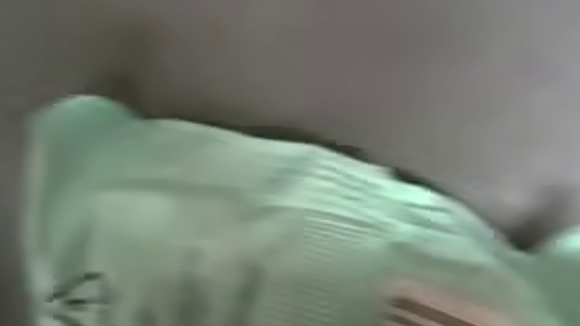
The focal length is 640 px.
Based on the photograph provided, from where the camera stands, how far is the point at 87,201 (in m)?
0.089

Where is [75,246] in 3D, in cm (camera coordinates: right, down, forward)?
(-3.0, 1.2, 8.9)

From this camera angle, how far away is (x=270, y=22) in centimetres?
9.1

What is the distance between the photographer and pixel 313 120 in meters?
0.092

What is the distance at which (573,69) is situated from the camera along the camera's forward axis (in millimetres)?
84

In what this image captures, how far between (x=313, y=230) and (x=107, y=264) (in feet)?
0.095

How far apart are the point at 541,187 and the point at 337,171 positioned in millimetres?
28

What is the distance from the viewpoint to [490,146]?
0.288 ft

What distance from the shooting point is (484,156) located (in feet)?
0.289

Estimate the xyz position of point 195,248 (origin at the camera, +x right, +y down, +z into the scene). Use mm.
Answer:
(-12, 11, 82)

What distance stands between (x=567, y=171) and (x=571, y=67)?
0.046ft

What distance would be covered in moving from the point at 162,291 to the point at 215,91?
30mm

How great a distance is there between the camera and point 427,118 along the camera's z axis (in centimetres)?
8.9

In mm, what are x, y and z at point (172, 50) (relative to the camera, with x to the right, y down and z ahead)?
(-17, -16, 95)

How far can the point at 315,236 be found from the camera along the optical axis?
8.0 centimetres

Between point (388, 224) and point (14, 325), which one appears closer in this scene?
point (388, 224)

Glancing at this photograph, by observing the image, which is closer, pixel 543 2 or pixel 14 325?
pixel 543 2

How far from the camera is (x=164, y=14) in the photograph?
0.094 metres

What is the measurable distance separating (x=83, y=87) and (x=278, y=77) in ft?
0.099
